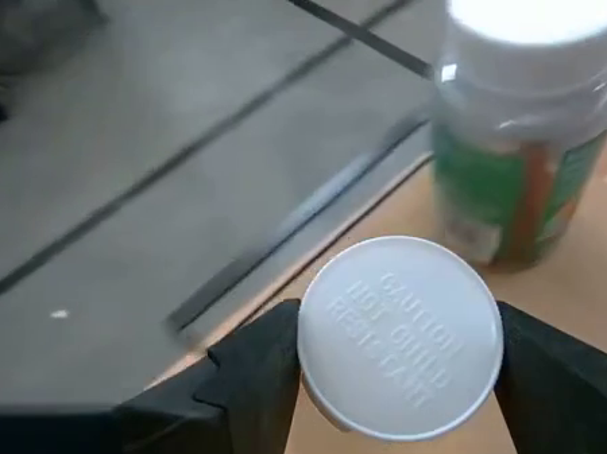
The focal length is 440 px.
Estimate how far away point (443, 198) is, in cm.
17.2
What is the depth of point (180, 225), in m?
1.441
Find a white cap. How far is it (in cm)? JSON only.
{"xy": [399, 314], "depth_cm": 9.4}
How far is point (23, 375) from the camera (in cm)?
125.9
